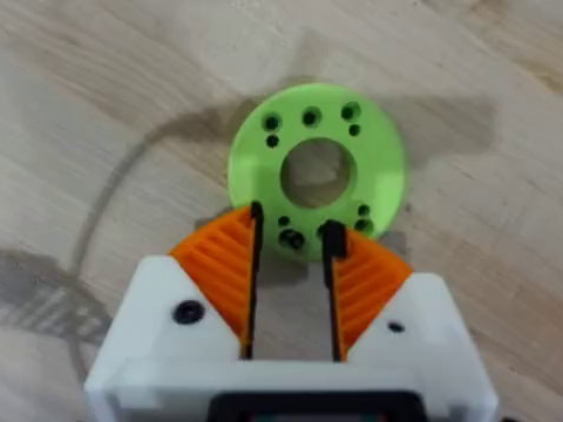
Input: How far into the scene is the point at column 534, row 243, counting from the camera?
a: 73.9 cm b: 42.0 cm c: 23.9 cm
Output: c
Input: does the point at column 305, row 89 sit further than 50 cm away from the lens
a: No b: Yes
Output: a
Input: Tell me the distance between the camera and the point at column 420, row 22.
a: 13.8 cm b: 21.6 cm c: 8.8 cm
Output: b
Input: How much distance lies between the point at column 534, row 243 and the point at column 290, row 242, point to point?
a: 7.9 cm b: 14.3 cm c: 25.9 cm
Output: b
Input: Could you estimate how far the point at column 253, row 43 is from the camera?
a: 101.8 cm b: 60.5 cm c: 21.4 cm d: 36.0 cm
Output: c
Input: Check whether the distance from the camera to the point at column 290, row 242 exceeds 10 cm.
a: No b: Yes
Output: b
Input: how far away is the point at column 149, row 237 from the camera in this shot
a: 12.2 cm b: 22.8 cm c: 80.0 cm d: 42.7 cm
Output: b
